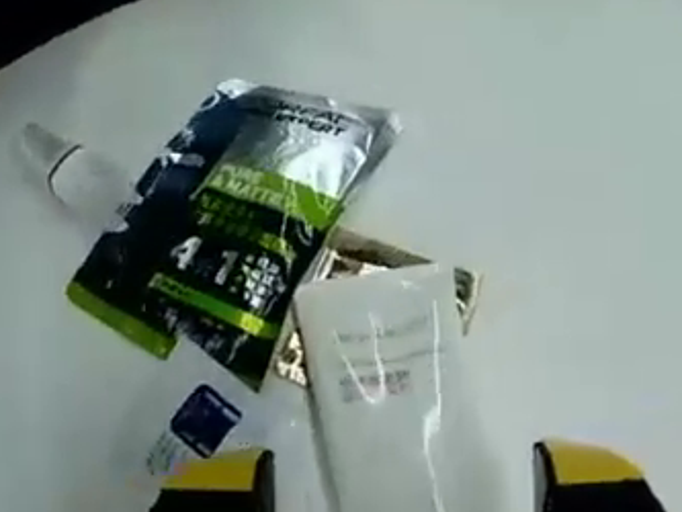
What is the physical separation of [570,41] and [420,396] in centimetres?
28.4

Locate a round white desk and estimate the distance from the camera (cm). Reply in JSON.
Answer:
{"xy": [672, 119], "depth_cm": 21.5}

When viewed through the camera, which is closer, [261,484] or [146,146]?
[261,484]

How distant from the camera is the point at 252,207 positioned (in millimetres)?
192

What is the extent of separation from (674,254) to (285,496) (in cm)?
20.3

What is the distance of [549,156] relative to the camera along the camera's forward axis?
0.201 m

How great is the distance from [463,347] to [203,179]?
0.144 m

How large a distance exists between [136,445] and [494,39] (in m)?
0.318

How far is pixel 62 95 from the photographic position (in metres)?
0.280

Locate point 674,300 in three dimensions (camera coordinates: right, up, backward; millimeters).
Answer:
(150, -20, -152)

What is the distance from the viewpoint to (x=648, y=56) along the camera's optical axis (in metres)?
0.258

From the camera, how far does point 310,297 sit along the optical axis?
6.38 inches

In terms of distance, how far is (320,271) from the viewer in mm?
172

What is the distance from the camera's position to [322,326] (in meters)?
0.154

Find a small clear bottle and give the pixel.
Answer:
(58,160)

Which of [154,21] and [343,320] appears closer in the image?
[343,320]

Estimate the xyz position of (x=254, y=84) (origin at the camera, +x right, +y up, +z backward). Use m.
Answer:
(-0.055, 0.104, -0.248)

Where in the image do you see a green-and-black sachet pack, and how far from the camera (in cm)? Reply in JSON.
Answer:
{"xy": [232, 232], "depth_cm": 18.6}

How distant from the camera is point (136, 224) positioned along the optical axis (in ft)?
0.643

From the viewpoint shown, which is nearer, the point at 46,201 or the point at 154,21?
the point at 46,201
